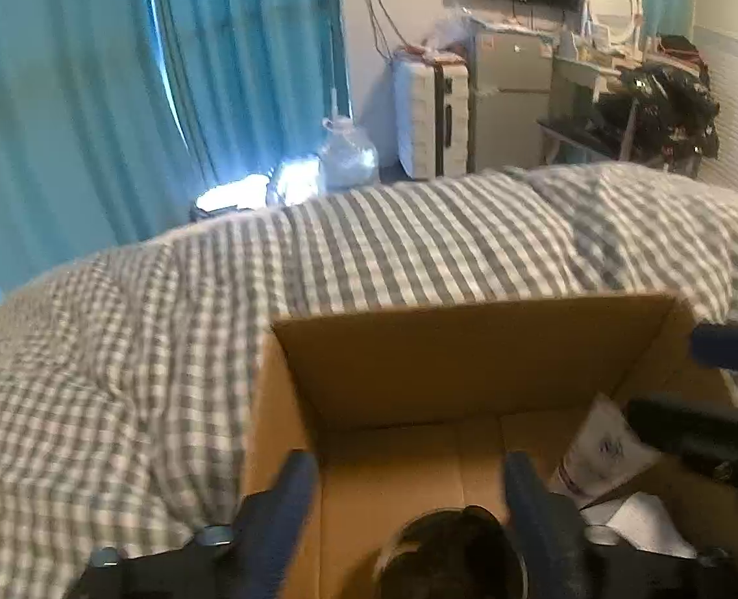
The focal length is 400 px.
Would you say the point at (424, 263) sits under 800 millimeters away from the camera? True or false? true
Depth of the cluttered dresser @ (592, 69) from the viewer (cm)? 154.3 centimeters
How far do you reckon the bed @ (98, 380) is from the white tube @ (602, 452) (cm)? 37.7 centimeters
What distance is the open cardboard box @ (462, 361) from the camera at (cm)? 20.4 centimeters
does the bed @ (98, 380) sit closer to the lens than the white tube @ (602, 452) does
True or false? false
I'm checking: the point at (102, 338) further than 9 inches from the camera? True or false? true
